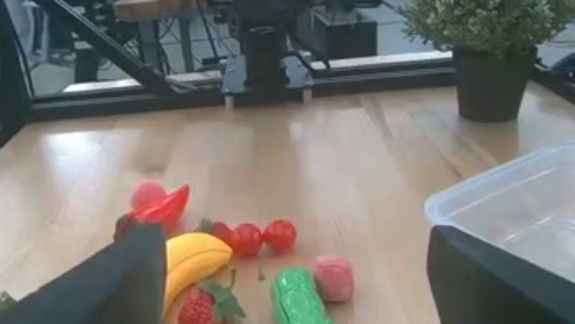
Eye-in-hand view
Input: For the spot at (529, 120) and the spot at (181, 247), whose distance to the camera is larger?
Output: The spot at (529, 120)
Input: Measure the spot at (529, 120) to the spot at (4, 226), straight line. (Unit: inches) No need to be exact. Don't use digits.
Output: Twenty-two inches
Input: Tell me the distance between the camera and the spot at (4, 226). (Unit: inches) No need to be exact. Don't use digits.
Output: Nineteen inches
Input: I want to know how far the spot at (554, 86) is from the spot at (92, 147). (Unit: inches) No need to be exact. Don't use digits.
Output: Twenty-four inches
